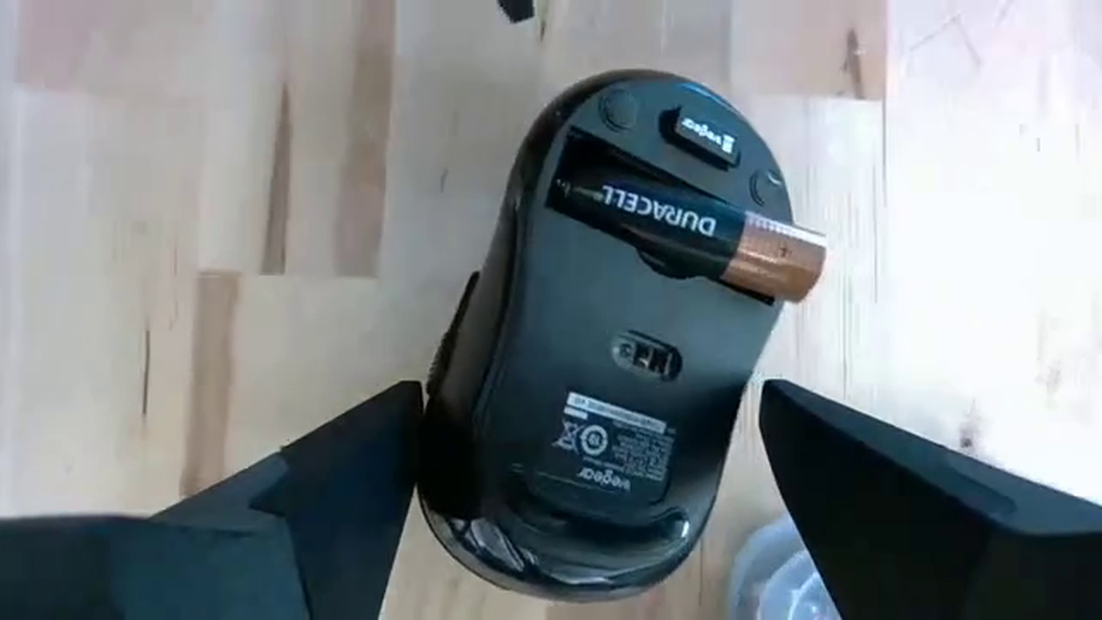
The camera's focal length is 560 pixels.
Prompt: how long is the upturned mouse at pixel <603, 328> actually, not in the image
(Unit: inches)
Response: approximately 3.8 inches

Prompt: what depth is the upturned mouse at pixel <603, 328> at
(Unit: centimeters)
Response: approximately 9.2 centimeters

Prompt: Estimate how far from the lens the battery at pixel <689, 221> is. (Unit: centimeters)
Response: approximately 9.5 centimeters

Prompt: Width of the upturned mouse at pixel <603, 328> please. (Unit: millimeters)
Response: approximately 53 millimeters

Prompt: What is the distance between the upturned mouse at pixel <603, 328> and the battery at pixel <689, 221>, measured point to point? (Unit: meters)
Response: approximately 0.024 meters

